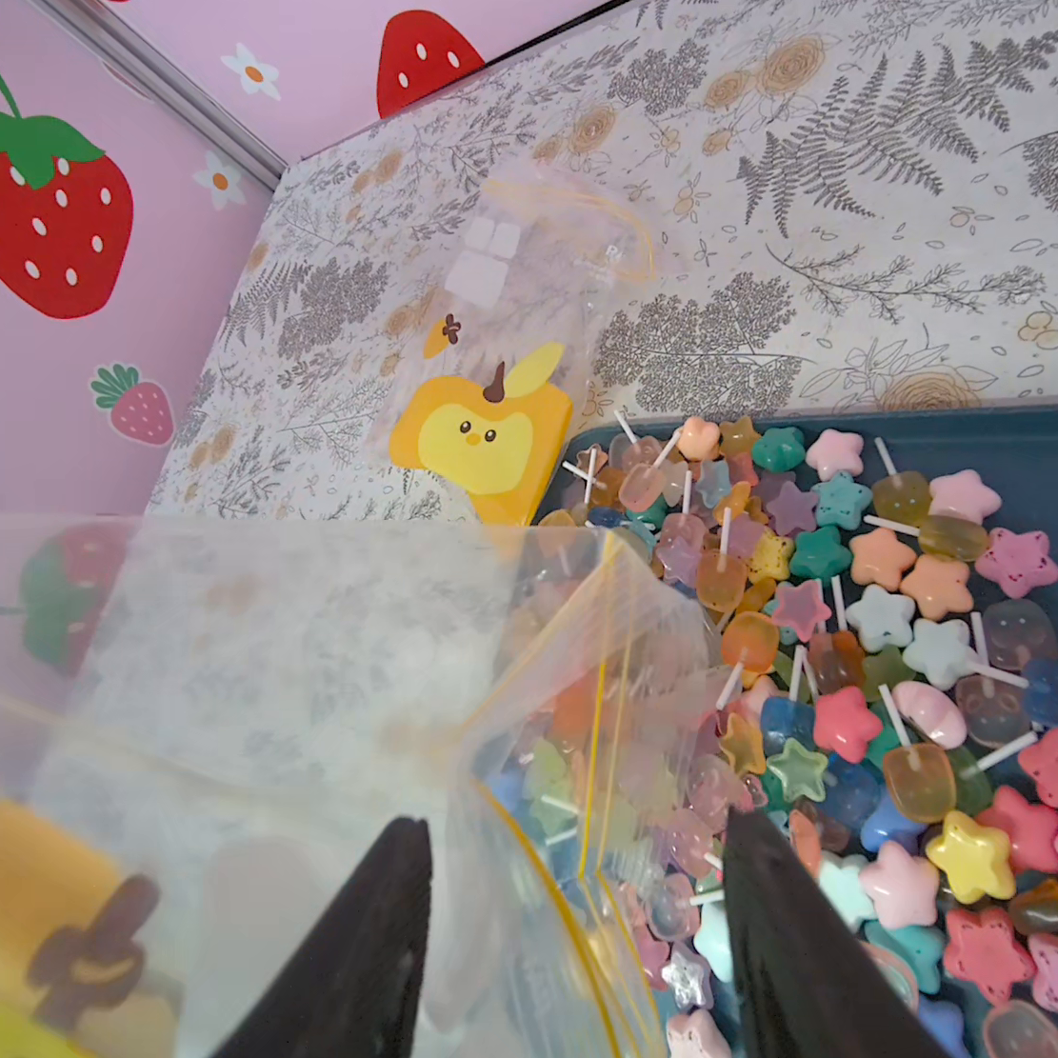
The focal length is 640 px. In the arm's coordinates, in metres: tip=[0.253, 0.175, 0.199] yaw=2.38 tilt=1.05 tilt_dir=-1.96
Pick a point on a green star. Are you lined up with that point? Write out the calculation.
Green star: at (803, 764)
Where the gripper would land, going straight down: (835, 859)
Gap right in the picture ≈ -0.005 m
Gap up in the picture ≈ 0.028 m
Picture right, in the arm's axes = (cos(yaw), sin(yaw)) = (cos(2.38), sin(2.38)) = (-0.724, 0.690)
Picture up, in the arm's axes = (-sin(yaw), cos(yaw)) = (-0.690, -0.724)
Move = gap right × picture right + gap up × picture up = -0.005 × (-0.724, 0.690) + 0.028 × (-0.690, -0.724) = (-0.016, -0.024) m
Target = tip + move = (0.253, 0.175) + (-0.016, -0.024) = (0.237, 0.151) m
Length of the move = √((-0.016)² + (-0.024)²) = 0.029 m
Lined up (within 0.02 m)? 0.029 ≥ 0.02, so no
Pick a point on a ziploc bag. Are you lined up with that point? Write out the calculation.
Ziploc bag: at (561, 252)
Where the gripper would land, going straight down: (835, 859)
Gap right in the picture ≈ -0.121 m
Gap up in the picture ≈ 0.339 m
Picture right, in the arm's axes = (cos(yaw), sin(yaw)) = (cos(2.38), sin(2.38)) = (-0.724, 0.690)
Picture up, in the arm's axes = (-sin(yaw), cos(yaw)) = (-0.690, -0.724)
Move = gap right × picture right + gap up × picture up = -0.121 × (-0.724, 0.690) + 0.339 × (-0.690, -0.724) = (-0.146, -0.329) m
Target = tip + move = (0.253, 0.175) + (-0.146, -0.329) = (0.107, -0.154) m
Length of the move = √((-0.146)² + (-0.329)²) = 0.360 m
Lined up (within 0.02 m)? 0.360 ≥ 0.02, so no
